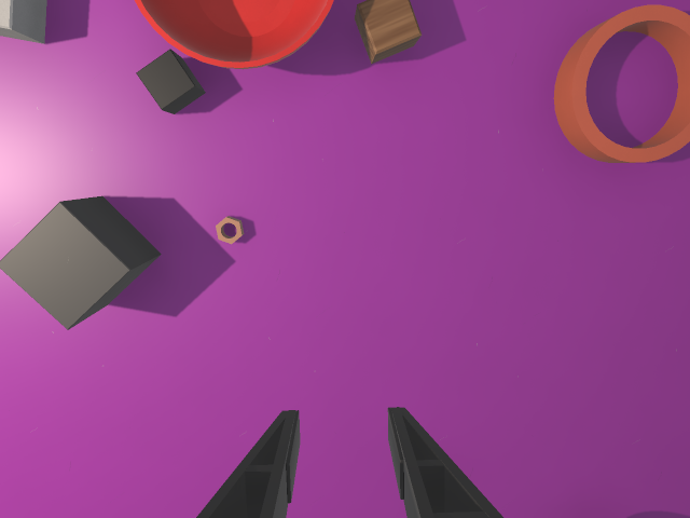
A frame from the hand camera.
Prompt: left or right for the block at (170, 82)
Response: Left

Prompt: I need the offset from my fingertips to the block at (79, 259) along my own left/right, up/down and forward/back axes. Measure in inches.
Response: 5.9 in left; 0.9 in up; 6.2 in forward

Prompt: Before grasping the roll of tape at (576, 72), does the gripper need to go left? Return a boolean.
Response: False

Prompt: Distance and direction, both horizontal and vertical, from the gripper's aim to the spot at (362, 268)? Measure in inches.
Response: 0.6 in right; 0.3 in up

Prompt: Tell me whether the block at (170, 82) is above or below the gripper axis in the wrist view, and how far. Measure in inches.
Response: 4.9 in up

Prompt: In its own camera frame, must the tool tip rise or drop to point straight at the block at (386, 27)?
Response: Up

